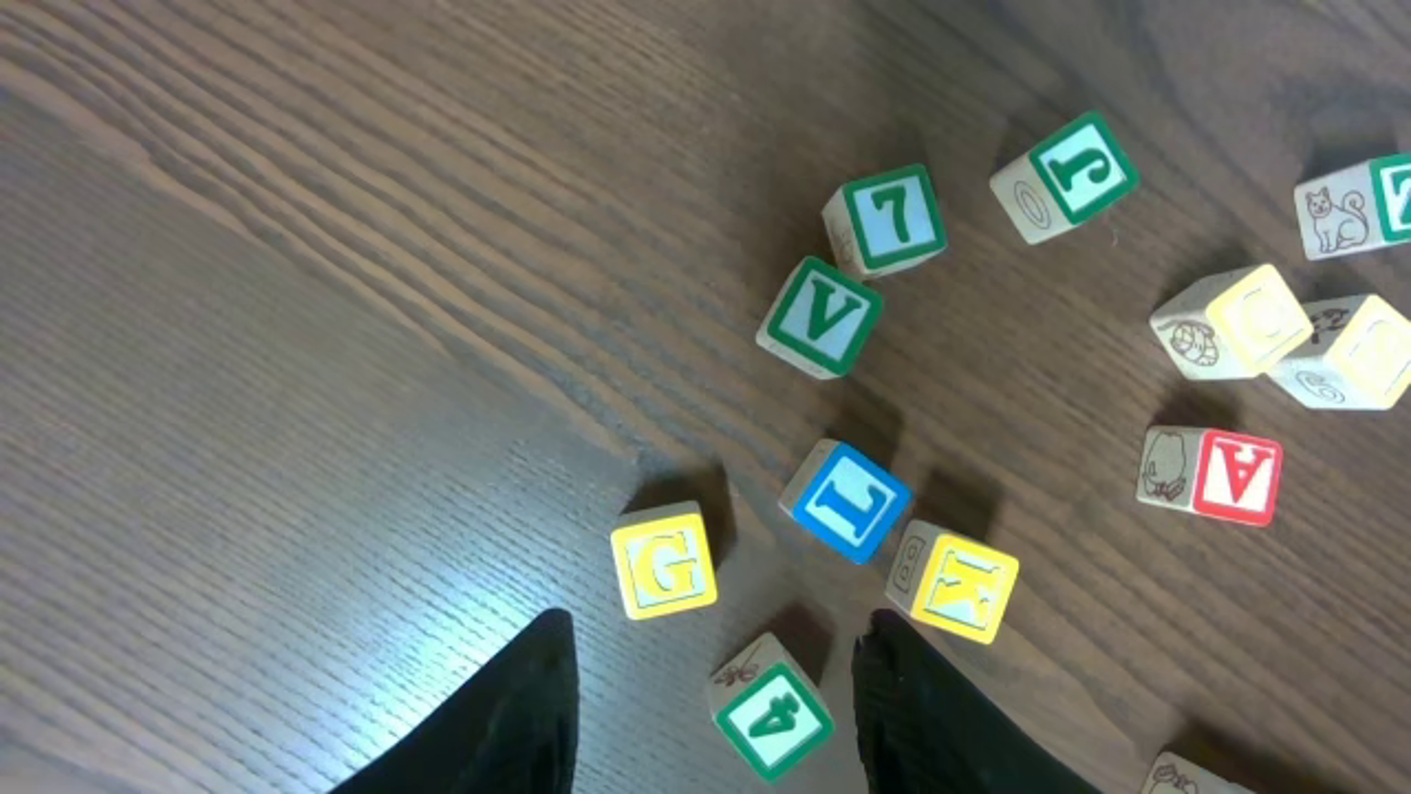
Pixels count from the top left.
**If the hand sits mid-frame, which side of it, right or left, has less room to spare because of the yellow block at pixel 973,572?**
right

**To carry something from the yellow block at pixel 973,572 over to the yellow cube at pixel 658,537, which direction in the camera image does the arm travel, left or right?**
left

